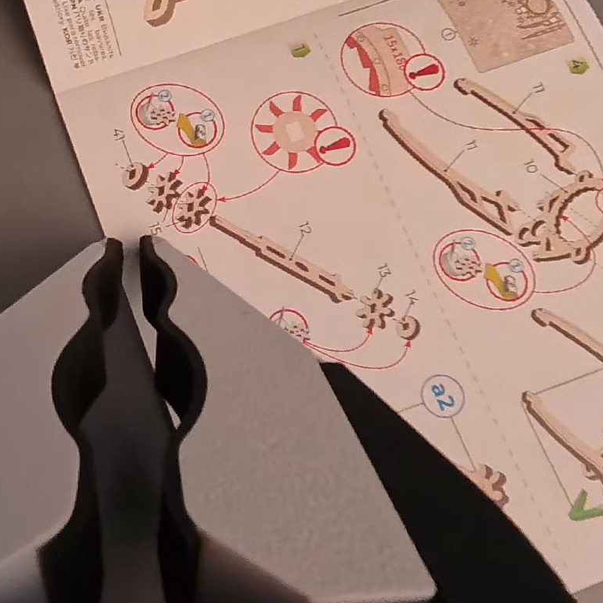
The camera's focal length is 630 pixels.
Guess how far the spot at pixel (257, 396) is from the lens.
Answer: Roughly 3.6 in
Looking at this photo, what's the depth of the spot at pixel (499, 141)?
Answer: Roughly 7.1 in
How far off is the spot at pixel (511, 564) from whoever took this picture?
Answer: Roughly 3.0 in
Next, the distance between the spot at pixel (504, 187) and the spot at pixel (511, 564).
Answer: Roughly 4.7 in
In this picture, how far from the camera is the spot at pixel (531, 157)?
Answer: Roughly 7.1 in
